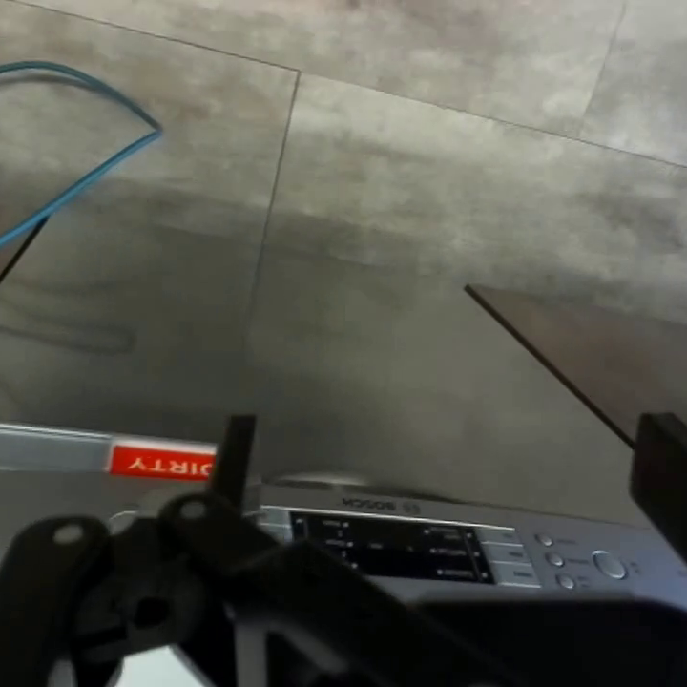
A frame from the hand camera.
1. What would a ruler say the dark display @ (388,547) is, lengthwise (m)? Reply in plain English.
The estimated length of the dark display @ (388,547) is 0.106 metres.
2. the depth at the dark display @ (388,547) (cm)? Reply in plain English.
The dark display @ (388,547) is at a depth of 41.6 centimetres.
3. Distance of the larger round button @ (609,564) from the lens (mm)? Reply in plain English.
The distance between the lens and the larger round button @ (609,564) is 450 millimetres.
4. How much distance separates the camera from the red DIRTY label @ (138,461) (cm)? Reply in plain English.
The red DIRTY label @ (138,461) sits 44.6 centimetres from the camera.
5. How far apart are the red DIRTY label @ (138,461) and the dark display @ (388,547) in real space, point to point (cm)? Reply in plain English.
The distance from the red DIRTY label @ (138,461) to the dark display @ (388,547) is 16.6 centimetres.
